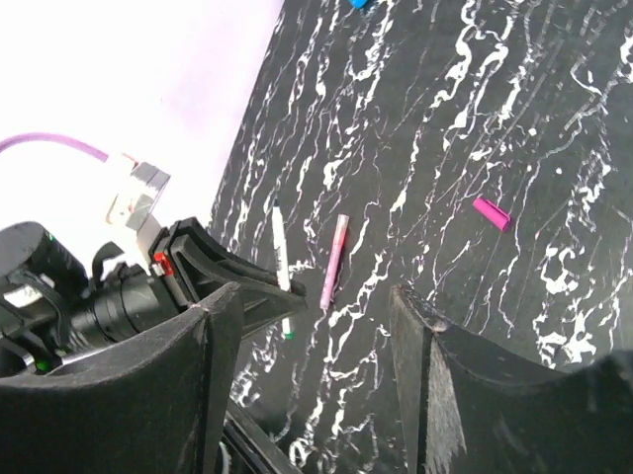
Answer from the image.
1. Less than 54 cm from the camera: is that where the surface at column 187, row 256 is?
yes
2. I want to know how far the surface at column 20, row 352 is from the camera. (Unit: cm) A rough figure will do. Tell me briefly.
The surface at column 20, row 352 sits about 32 cm away.
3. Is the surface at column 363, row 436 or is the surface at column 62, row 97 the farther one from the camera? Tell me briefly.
The surface at column 62, row 97 lies farther out.
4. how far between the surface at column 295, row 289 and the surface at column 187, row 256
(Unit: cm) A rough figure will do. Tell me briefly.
Close to 10 cm.
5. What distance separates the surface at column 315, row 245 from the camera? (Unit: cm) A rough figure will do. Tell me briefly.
57 cm.
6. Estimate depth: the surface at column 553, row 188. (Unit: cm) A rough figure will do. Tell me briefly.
That's 37 cm.
